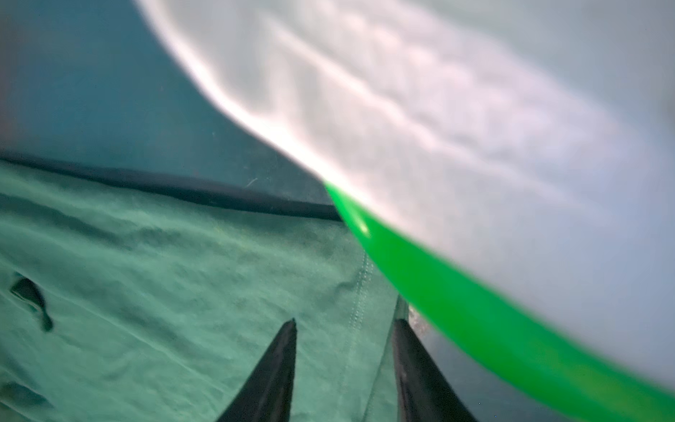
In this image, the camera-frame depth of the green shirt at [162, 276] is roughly 8.0 in.
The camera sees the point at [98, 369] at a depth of 11.1 in.
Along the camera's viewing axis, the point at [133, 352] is 9.8 in out.
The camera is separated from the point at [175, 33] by 5.9 in.
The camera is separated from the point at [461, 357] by 5.6 in.
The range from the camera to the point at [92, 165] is 8.0 in.
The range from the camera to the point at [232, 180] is 6.4 in.
